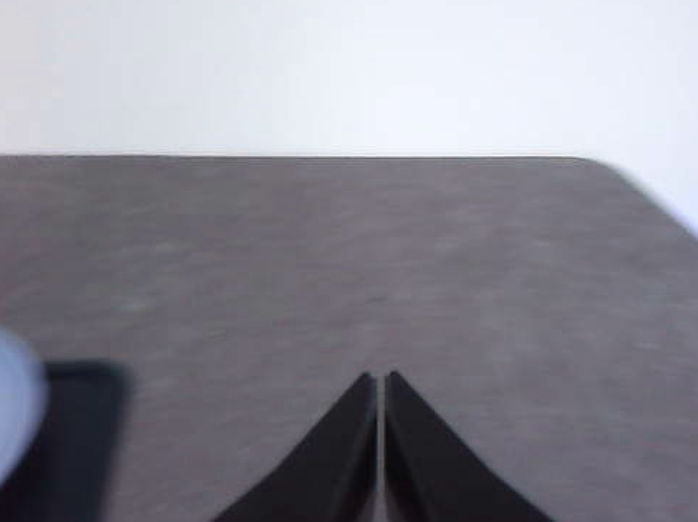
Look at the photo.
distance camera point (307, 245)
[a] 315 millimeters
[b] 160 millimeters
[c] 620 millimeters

[c] 620 millimeters

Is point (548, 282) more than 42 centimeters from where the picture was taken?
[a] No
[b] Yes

[b] Yes

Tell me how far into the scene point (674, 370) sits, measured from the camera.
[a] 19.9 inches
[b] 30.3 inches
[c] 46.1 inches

[a] 19.9 inches

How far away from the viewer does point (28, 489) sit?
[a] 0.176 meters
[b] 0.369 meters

[b] 0.369 meters

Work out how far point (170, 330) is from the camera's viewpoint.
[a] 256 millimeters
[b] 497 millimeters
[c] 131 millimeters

[b] 497 millimeters

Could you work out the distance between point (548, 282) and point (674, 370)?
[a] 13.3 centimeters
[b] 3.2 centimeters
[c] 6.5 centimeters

[a] 13.3 centimeters

